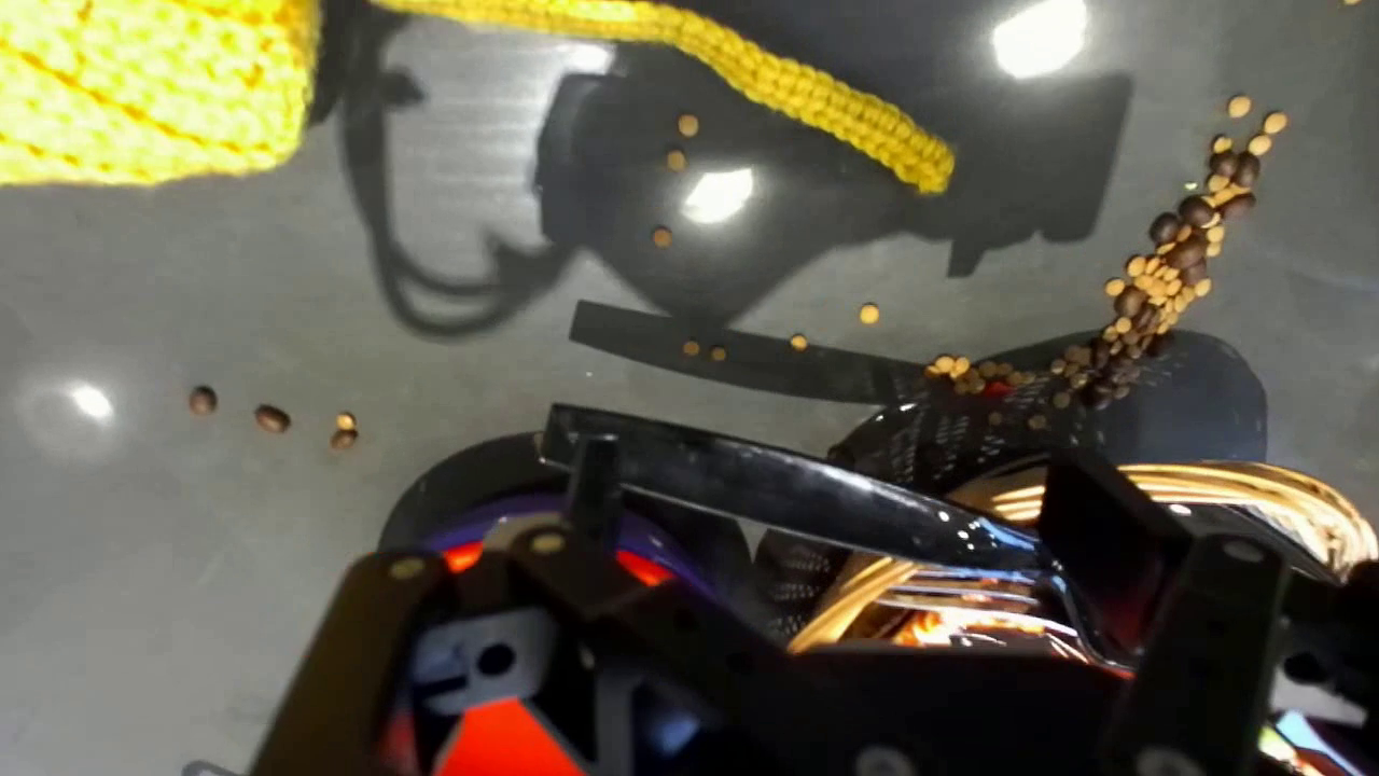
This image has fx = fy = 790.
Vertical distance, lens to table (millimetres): 234
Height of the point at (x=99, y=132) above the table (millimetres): 42
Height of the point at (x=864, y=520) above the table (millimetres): 71
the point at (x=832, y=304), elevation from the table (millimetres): 0
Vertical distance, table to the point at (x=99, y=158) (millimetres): 38
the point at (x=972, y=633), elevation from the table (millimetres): 48
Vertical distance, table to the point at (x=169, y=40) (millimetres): 44
